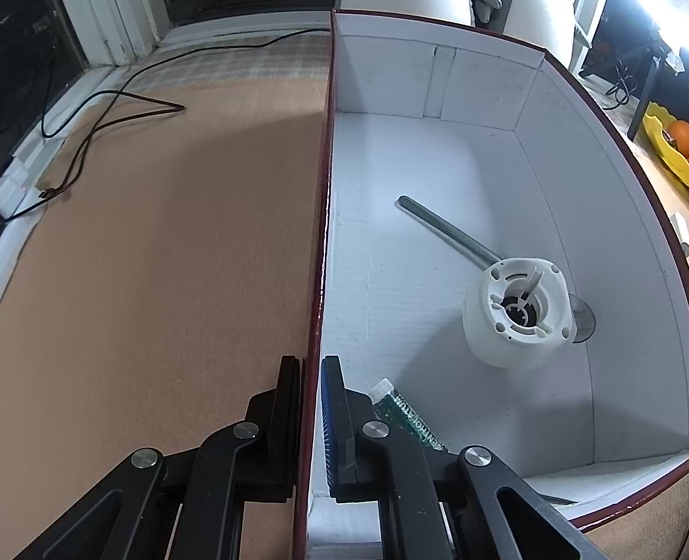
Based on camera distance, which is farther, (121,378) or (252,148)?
(252,148)

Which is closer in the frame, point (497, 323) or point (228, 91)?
point (497, 323)

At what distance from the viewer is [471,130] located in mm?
279

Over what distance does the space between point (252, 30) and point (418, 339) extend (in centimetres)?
49.4

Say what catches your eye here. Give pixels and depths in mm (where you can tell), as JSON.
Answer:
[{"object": "green printed packet", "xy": [410, 415], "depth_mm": 152}, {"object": "red-edged white box", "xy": [324, 224]}, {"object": "metal rod", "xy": [446, 230], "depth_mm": 219}]

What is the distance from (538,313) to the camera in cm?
14.9

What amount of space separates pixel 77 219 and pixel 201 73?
0.243 metres

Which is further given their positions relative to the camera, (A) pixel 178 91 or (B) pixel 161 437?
(A) pixel 178 91

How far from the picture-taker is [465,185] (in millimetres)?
243

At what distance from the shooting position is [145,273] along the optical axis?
19.7cm

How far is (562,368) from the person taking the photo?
17.8cm

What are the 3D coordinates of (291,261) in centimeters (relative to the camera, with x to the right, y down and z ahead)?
(-3.3, -1.2, 20.6)

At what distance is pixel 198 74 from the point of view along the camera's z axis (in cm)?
32.9

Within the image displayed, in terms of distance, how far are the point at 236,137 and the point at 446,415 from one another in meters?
0.270

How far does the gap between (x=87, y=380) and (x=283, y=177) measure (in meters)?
0.204

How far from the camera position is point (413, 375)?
17.6 centimetres

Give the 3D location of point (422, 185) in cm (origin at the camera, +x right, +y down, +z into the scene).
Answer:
(6.1, -7.2, 24.0)

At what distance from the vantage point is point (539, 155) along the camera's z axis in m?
0.244
